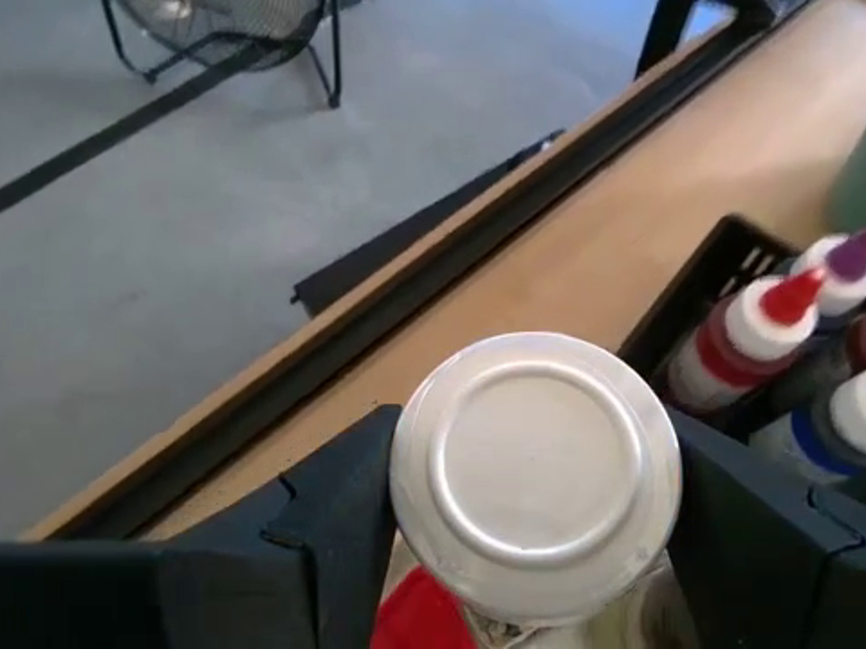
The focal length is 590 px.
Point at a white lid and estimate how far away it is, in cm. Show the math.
Location: (538, 451)
Edges: (433, 372), (637, 576)
Size in the image = √((637 − 433)² + (576 − 372)²) = 288 px
Real size ≈ 4.3 cm
Depth = focal length × real size / size in the image = 590 × 4.3 / 288 = 8.8 cm
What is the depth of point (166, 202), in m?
1.338
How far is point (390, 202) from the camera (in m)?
1.347
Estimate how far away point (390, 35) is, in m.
1.589
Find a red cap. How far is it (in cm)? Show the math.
Location: (785, 300)
Edges: (770, 318), (821, 267)
Size in the image = √((821 − 770)² + (318 − 267)²) = 72 px
Real size ≈ 2.4 cm
Depth = focal length × real size / size in the image = 590 × 2.4 / 72 = 19.7 cm
